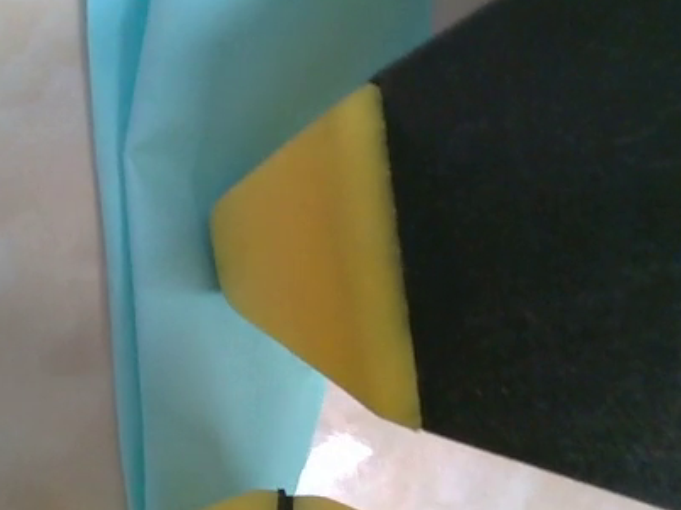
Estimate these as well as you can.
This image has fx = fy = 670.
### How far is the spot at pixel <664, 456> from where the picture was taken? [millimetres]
56 mm

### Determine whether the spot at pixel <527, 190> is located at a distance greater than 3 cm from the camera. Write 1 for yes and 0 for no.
1

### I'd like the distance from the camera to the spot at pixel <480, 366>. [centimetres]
6.4 cm

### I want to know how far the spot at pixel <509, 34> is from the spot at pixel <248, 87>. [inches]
2.1 in

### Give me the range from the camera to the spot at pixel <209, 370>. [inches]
3.9 in

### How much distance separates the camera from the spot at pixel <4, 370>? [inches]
3.3 in

